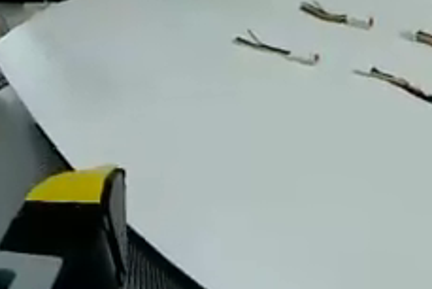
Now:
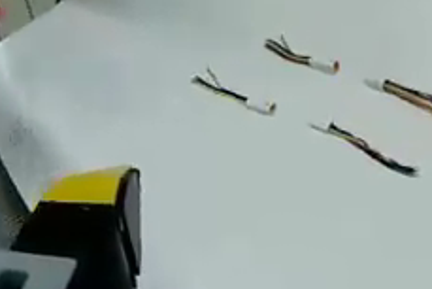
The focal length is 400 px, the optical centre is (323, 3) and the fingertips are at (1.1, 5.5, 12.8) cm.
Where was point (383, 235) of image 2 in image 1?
[431, 158]
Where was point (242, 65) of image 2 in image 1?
[280, 25]
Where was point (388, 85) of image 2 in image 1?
[421, 36]
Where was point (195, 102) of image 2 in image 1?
[238, 58]
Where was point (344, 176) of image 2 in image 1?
[386, 111]
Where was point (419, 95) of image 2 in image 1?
out of view
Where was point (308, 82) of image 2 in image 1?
[346, 36]
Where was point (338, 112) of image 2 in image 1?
[378, 59]
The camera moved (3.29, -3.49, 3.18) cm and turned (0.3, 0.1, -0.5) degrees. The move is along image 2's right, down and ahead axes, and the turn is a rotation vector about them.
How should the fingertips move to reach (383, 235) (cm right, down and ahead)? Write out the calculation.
Match in image 1: (431, 158)
Lens distortion: too large to triangulate
Depth by eye ≈ 20.5 cm
Right of the camera ≈ 3.5 cm
Down from the camera ≈ 13.6 cm
From the fingertips = (right, down, depth) - fingertips = (3.5, 13.6, 20.5) - (1.1, 5.5, 12.8) = (2.4, 8.1, 7.7) cm
Between the fingers? no
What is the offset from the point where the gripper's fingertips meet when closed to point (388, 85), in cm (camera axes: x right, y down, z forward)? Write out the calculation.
Match in image 1: (421, 36)
Lens distortion: small
With the camera's turn undone = (421, 36) rotated by (-0.3, -0.1, 0.5) degrees = (420, 39)
Parallax in y = 39 - 85 = -46 px
Pixels from centre = 39 - 3 = 36 px
Depth = (focal length × move down - pixels from centre × move ahead) / parallax = (400 × (-3.49) - 36 × 3.18) / (-46) = (-1396 - 114.48) / (-46) = -1510.48 / (-46) = 32.8 cm
Right of the camera ≈ 5.5 cm
Down from the camera ≈ 6.9 cm
From the fingertips = (right, down, depth) - fingertips = (5.5, 6.9, 32.8) - (1.1, 5.5, 12.8) = (4.4, 1.4, 20.0) cm
Between the fingers? no
